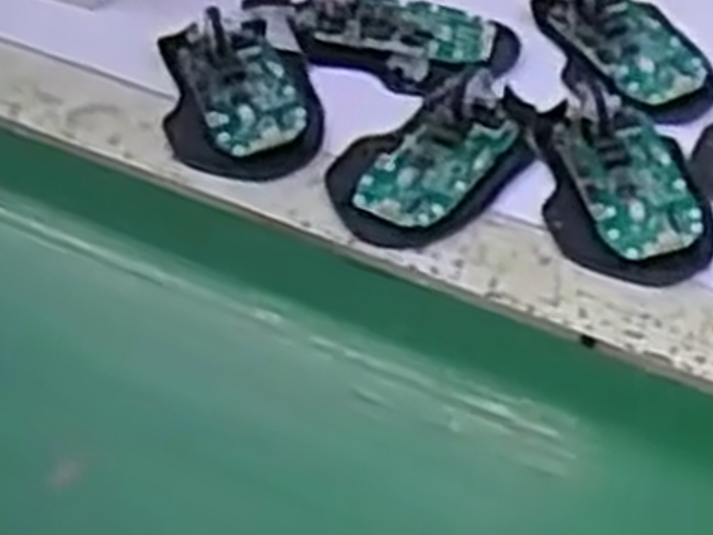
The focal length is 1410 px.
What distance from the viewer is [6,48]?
2.419ft

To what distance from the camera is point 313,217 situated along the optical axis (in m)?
0.631

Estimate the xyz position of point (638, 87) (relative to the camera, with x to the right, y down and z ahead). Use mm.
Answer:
(139, -89, 687)

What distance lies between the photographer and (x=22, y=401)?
55.2 cm

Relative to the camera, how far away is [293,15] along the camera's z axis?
73.4cm

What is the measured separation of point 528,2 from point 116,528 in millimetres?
375

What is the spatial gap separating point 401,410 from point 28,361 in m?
0.146

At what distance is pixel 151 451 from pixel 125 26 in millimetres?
288

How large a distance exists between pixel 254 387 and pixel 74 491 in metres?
0.077

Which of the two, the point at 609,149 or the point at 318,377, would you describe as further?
the point at 609,149

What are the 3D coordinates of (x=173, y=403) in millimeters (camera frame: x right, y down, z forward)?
(-69, 51, 545)

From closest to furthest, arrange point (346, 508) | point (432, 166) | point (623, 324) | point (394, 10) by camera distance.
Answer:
point (346, 508) < point (623, 324) < point (432, 166) < point (394, 10)

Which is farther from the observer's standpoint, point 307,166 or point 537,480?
point 307,166

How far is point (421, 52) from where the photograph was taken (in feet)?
2.326

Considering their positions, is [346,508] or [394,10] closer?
[346,508]

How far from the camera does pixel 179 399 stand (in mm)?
547

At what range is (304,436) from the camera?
54.1 centimetres

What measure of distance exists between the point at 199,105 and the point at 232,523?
0.243m

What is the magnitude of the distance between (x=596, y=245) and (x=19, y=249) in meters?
0.250

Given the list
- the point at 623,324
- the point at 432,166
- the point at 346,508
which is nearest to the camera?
the point at 346,508

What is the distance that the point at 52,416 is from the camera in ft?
1.783

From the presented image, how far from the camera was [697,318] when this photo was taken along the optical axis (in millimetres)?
587

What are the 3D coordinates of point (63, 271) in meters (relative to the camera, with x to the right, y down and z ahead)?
(-0.123, 0.001, 0.605)
